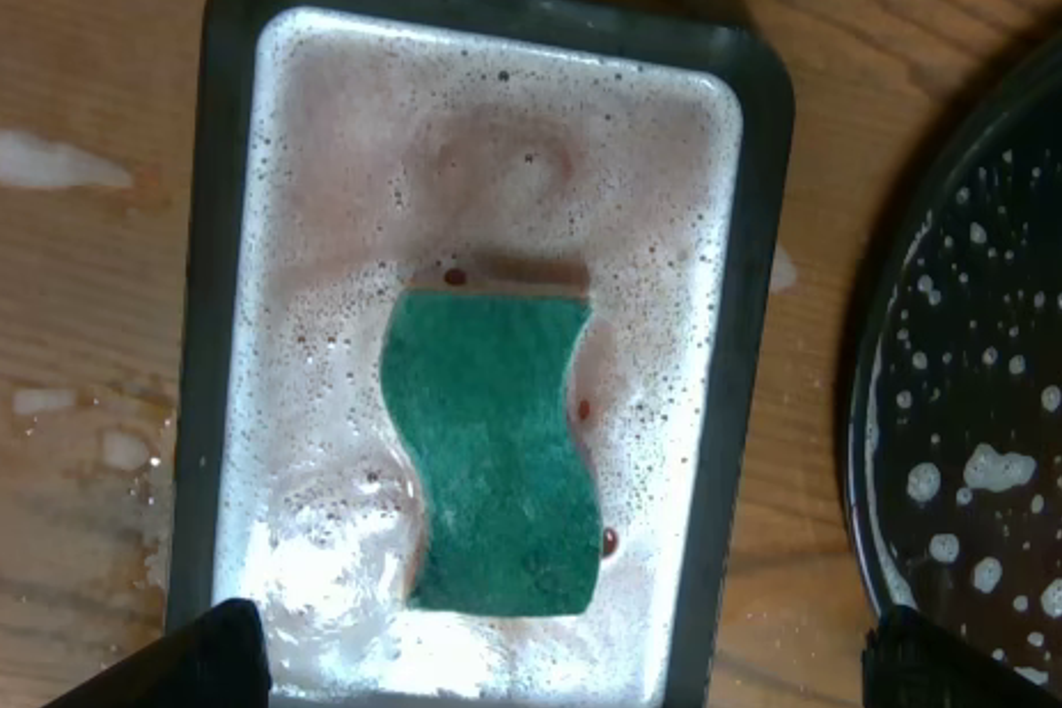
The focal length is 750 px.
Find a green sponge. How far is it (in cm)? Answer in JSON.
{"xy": [478, 347], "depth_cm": 25.3}
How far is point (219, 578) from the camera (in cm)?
26.4
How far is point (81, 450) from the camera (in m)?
0.266
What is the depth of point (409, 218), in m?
0.264
